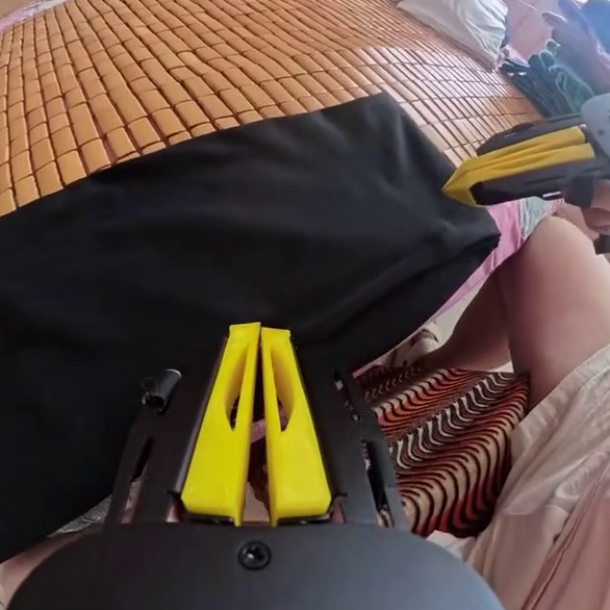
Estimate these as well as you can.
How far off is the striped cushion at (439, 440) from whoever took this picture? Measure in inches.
About 9.8 in

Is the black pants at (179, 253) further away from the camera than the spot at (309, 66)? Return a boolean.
False

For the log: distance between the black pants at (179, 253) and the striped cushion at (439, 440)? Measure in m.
About 0.277 m

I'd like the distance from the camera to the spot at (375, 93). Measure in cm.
About 29.4 cm

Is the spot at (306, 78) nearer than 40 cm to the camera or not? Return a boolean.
True

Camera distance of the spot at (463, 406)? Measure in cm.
About 28.4 cm

